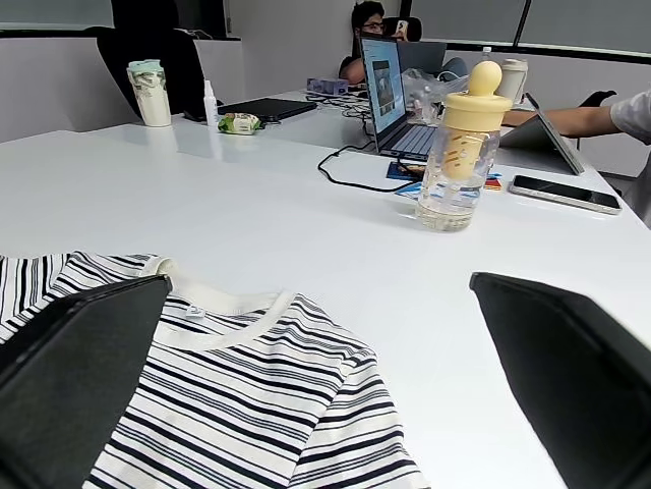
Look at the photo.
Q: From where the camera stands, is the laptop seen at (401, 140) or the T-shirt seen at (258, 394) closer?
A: the T-shirt
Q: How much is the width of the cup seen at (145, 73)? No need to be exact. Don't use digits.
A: seven centimetres
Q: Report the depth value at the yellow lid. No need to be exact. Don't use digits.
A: thirty-five centimetres
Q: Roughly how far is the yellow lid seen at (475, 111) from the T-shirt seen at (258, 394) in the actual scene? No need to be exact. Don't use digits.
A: thirty-six centimetres
